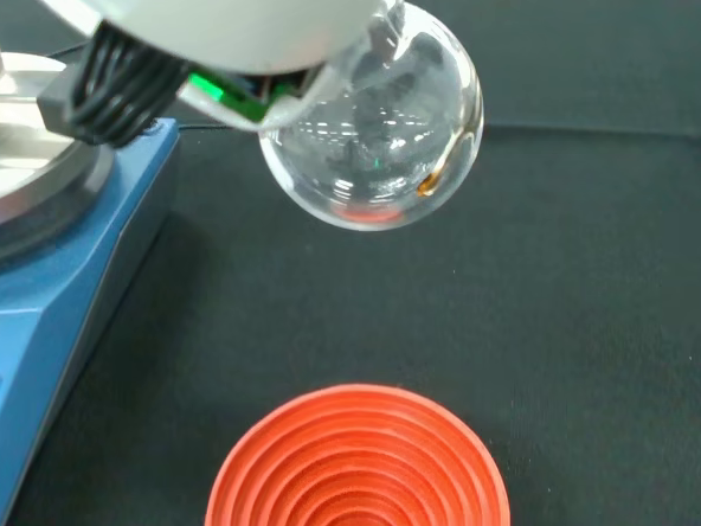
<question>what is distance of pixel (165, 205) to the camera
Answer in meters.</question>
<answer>0.407</answer>
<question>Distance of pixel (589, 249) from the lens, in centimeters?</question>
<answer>38.4</answer>
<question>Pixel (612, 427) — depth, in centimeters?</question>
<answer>30.0</answer>
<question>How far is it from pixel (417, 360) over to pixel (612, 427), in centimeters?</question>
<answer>8.7</answer>
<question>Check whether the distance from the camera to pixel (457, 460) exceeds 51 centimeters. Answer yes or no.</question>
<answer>No.</answer>
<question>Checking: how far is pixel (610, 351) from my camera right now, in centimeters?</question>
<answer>33.1</answer>
